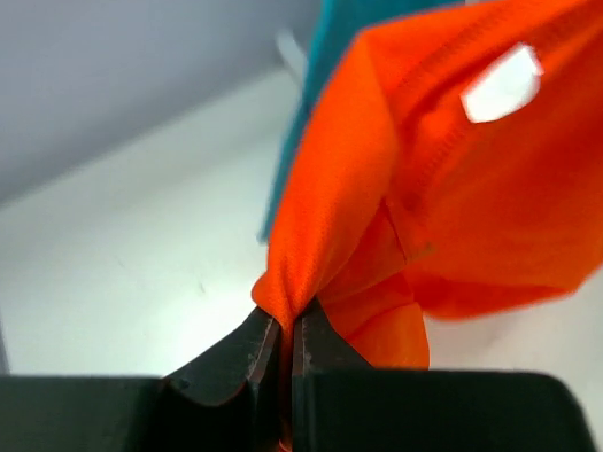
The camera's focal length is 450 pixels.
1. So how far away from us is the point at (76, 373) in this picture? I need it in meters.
I'd say 0.62 metres.
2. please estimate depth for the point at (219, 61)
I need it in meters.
Approximately 0.69 metres.
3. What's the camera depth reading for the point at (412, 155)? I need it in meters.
Close to 0.18 metres.
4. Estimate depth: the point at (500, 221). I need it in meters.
Maybe 0.23 metres.
